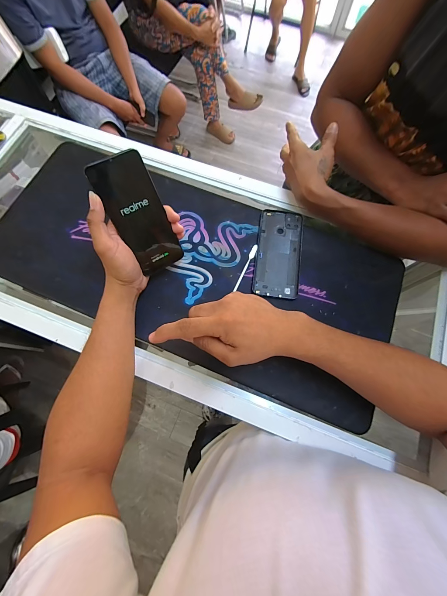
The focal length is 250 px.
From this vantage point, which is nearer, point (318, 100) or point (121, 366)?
point (121, 366)

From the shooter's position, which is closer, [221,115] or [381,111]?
[381,111]

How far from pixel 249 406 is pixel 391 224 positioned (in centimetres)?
34.6

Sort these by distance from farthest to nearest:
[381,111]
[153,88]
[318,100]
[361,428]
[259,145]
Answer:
[259,145]
[153,88]
[318,100]
[381,111]
[361,428]

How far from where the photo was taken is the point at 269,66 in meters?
1.91

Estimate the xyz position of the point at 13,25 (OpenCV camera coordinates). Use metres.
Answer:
(-0.834, -1.079, 0.988)

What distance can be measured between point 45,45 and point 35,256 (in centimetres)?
123.2

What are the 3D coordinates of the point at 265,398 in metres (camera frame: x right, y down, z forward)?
(0.061, 0.147, 0.364)

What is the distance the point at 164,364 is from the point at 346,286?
0.32m

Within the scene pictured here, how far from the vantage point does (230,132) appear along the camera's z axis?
1.75m

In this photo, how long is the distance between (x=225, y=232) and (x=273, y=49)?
2.25 metres

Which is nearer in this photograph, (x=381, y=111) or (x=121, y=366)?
(x=121, y=366)

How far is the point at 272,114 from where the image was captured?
70.30 inches

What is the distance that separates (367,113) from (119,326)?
568 mm

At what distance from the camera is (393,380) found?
0.29 meters

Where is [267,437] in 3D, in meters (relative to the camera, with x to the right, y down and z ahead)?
(0.060, 0.191, 0.341)

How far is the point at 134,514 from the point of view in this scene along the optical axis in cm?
115.5

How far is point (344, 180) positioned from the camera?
0.55 metres

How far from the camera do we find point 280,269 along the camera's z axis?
1.387 ft

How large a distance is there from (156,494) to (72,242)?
126.4cm

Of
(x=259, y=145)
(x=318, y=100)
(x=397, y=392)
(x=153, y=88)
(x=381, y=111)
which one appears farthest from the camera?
(x=259, y=145)

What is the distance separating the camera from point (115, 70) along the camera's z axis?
1.22 meters

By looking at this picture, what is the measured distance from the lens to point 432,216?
36.9cm
